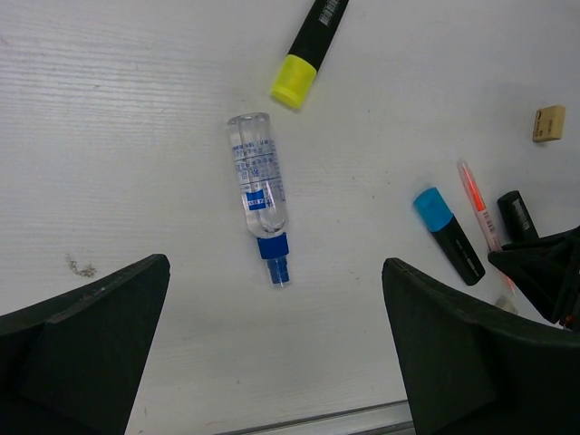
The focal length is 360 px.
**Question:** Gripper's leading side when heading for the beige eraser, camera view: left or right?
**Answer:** Right

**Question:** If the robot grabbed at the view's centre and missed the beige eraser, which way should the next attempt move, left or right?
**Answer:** Right

